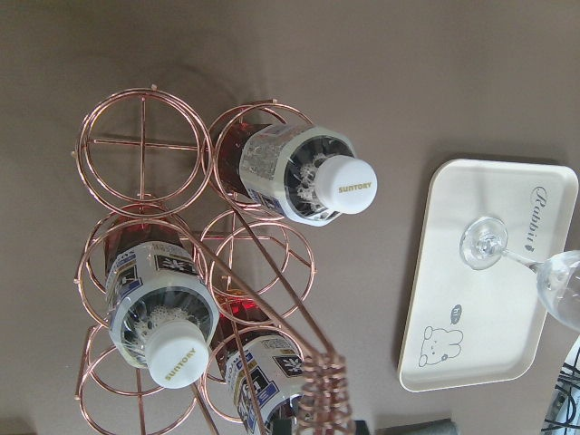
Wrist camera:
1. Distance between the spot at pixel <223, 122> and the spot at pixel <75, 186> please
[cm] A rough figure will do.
15 cm
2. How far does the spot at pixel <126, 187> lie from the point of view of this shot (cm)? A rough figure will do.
39 cm
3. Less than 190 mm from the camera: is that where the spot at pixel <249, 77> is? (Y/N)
N
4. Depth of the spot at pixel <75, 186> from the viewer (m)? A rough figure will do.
0.38 m
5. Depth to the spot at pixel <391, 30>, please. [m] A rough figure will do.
0.43 m
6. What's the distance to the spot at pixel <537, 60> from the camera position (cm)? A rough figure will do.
49 cm
